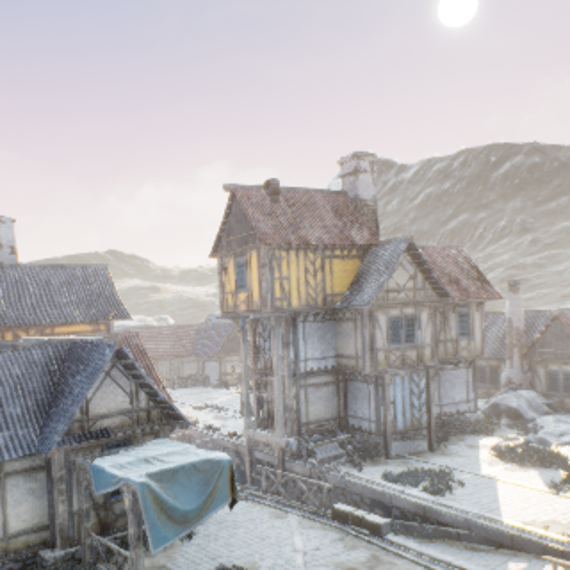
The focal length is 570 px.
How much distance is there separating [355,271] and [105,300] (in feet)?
41.6

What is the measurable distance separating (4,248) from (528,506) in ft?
80.9

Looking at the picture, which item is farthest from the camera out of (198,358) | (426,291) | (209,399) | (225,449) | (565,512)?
(198,358)

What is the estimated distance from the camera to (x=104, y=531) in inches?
630

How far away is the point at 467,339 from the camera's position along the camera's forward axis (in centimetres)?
3146

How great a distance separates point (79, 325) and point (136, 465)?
46.6 feet

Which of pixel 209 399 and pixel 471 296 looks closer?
pixel 471 296

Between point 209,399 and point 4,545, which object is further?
point 209,399

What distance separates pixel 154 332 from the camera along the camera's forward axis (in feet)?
184

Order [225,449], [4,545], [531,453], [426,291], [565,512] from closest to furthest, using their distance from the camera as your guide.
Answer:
1. [4,545]
2. [565,512]
3. [531,453]
4. [426,291]
5. [225,449]

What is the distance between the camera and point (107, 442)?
1633cm

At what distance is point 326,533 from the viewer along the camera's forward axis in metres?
17.7

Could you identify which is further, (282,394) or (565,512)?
(282,394)

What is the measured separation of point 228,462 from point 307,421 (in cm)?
1233

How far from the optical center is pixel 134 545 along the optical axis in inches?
518

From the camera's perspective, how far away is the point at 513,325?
128ft

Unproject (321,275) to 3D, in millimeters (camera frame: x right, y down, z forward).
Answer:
(1492, -325, 27473)

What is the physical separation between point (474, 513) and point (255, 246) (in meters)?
13.6

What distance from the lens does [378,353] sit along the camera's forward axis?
2684 cm

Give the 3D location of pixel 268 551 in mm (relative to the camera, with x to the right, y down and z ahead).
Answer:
(-532, 7837, 16225)

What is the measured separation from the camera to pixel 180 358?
55186mm

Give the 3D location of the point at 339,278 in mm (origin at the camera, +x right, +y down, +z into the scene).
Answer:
(2352, -155, 28114)

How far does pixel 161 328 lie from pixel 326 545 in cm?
4265
